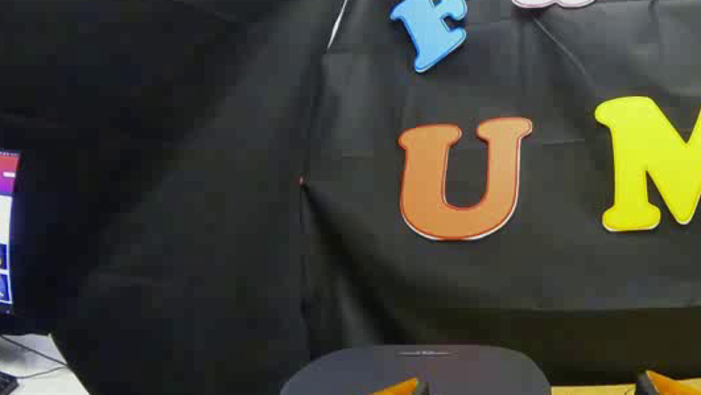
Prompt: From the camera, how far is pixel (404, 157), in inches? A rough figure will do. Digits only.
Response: 37

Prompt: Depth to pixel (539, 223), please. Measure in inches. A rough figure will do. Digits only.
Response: 28

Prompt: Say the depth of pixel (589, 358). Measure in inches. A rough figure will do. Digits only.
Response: 24

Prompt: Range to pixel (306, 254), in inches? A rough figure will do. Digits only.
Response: 40

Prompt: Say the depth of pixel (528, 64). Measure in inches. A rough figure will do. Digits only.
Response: 31

